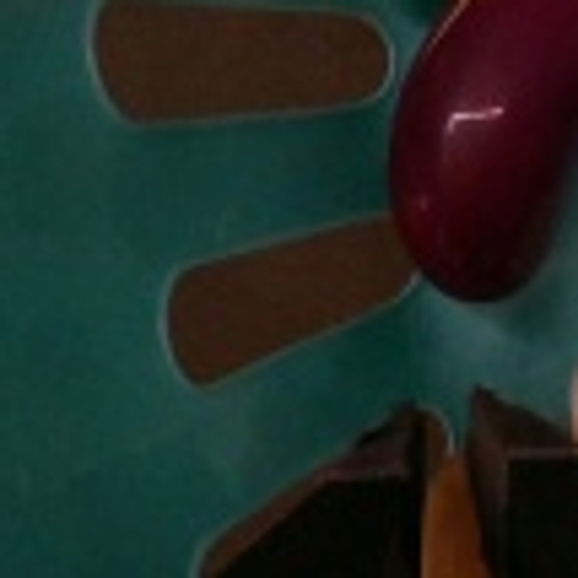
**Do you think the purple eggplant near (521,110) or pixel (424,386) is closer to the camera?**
The purple eggplant near (521,110).

